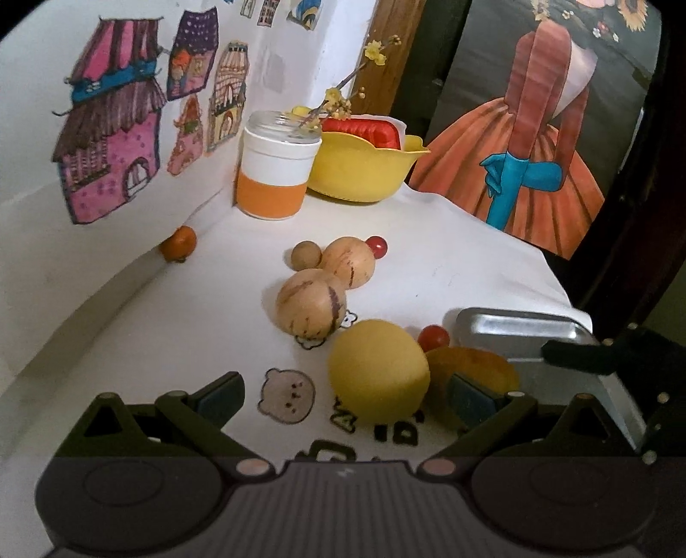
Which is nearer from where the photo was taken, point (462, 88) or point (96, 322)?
point (96, 322)

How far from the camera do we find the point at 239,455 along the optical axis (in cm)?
6.3

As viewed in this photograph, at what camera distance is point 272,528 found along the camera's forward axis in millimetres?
39

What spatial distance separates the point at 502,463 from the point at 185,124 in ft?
0.785

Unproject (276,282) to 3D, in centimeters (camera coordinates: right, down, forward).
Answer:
(-5.7, -1.3, 25.6)

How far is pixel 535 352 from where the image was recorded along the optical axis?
268 millimetres

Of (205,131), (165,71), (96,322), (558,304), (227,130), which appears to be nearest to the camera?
(165,71)

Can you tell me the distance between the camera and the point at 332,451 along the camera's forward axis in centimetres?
15.8

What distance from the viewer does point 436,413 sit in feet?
0.612

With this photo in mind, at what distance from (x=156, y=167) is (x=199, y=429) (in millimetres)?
170

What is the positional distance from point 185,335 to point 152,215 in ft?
0.273

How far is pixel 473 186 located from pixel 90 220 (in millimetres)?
822

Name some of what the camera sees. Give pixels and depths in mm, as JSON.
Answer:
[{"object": "yellow fruit", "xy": [379, 372], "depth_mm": 154}, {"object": "white cloth", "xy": [450, 266], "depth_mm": 360}]

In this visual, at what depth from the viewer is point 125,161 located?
0.136 metres

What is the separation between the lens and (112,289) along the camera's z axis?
170 millimetres

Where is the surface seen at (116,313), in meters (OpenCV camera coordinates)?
(-0.157, 0.010, 0.177)

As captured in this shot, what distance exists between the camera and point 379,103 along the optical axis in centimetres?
47.5
